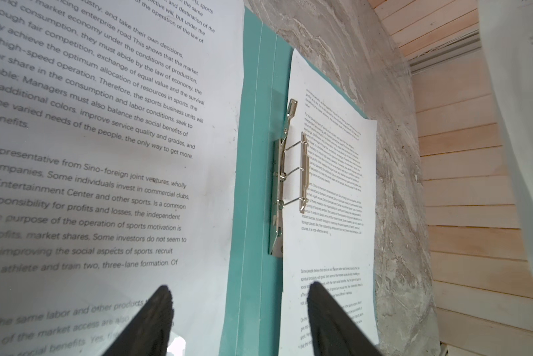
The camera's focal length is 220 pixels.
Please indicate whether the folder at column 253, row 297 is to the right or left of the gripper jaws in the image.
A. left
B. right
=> B
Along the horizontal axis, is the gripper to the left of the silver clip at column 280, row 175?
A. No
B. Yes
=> B
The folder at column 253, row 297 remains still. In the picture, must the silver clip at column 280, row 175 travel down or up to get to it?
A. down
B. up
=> A
